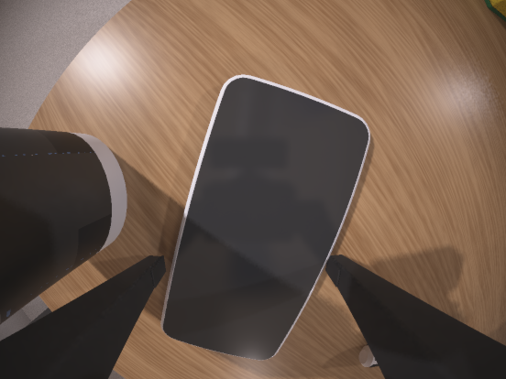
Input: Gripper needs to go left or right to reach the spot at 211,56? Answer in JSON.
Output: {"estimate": "left"}
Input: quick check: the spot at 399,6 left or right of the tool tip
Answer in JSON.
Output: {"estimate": "right"}
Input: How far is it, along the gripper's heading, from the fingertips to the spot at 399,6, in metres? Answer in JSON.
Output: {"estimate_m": 0.005}
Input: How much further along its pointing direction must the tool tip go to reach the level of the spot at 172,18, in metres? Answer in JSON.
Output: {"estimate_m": 0.007}
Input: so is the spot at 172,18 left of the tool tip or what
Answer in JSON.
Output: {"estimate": true}
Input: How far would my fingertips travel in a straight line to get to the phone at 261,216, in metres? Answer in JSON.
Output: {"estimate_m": 0.028}
